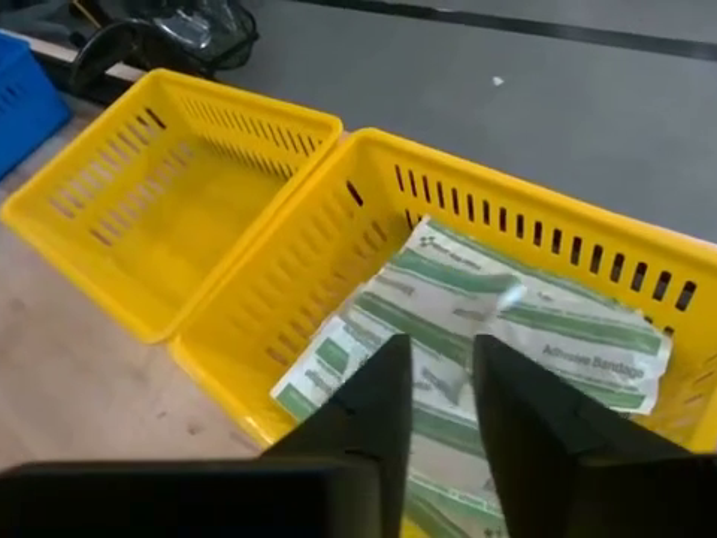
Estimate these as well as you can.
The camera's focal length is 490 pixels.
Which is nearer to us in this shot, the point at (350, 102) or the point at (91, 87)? The point at (91, 87)
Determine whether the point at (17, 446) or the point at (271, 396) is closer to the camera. The point at (271, 396)
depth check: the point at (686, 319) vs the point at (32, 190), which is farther The point at (32, 190)
